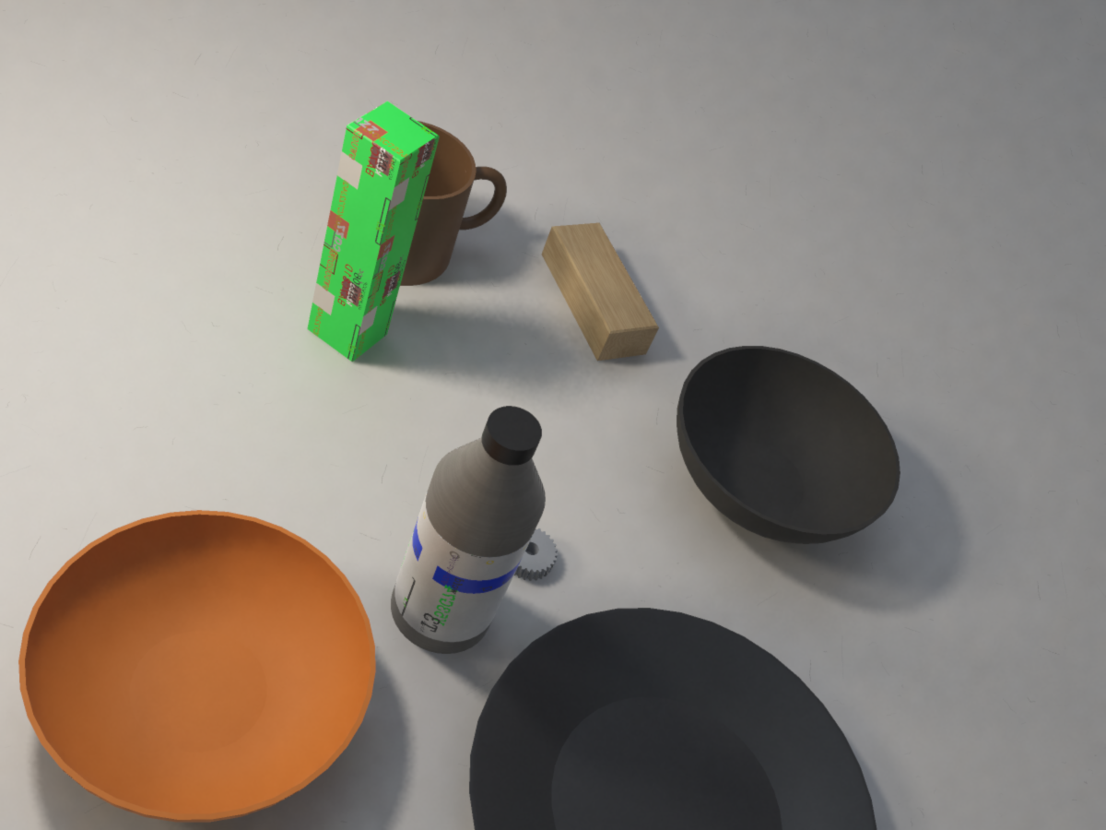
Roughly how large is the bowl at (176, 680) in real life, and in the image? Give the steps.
Physical size ≈ 18.4 cm
Edges: (64, 771), (329, 559)
Size in pixels = √((329 - 64)² + (771 - 559)²) = 339 px
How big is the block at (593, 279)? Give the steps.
Physical size ≈ 12.2 cm
Edges: (565, 225), (633, 355)
Size in pixels = √((633 - 565)² + (355 - 225)²) = 147 px
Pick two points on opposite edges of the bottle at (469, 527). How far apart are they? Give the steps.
Physical size ≈ 6.3 cm
Edges: (422, 506), (524, 552)
Size in pixels = √((524 - 422)² + (552 - 506)²) = 112 px
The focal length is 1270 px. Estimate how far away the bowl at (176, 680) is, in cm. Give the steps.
Distance from the camera = focal length · physical size / size in pixels = 1270 · 18.4 / 339 = 68.9 cm
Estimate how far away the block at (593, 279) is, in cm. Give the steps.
Distance from the camera = focal length · physical size / size in pixels = 1270 · 12.2 / 147 = 105.4 cm
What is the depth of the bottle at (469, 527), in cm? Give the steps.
Distance from the camera = focal length · physical size / size in pixels = 1270 · 6.3 / 112 = 71.4 cm
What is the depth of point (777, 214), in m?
1.171
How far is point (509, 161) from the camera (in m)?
1.111
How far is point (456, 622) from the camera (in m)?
0.759
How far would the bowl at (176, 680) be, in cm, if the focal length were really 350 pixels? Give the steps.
Distance from the camera = focal length · physical size / size in pixels = 350 · 18.4 / 339 = 19.0 cm
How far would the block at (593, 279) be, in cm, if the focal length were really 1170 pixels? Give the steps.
Distance from the camera = focal length · physical size / size in pixels = 1170 · 12.2 / 147 = 97.1 cm
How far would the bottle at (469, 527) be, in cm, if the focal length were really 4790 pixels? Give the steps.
Distance from the camera = focal length · physical size / size in pixels = 4790 · 6.3 / 112 = 269.4 cm
